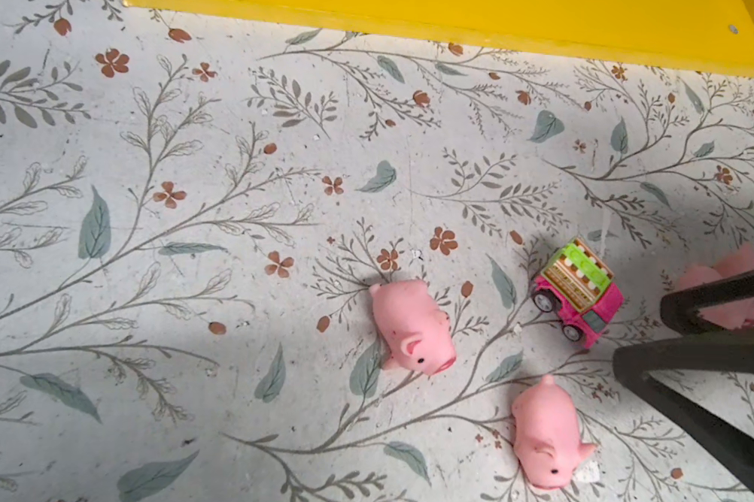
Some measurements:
> How wide do my fingers need to spread to hold the pink pig located at 549,444? Reply in plain English.
3.3 centimetres or so.
> Depth of the pink pig located at 549,444 from the viewer? Reply in plain English.
Its depth is about 23.3 centimetres.
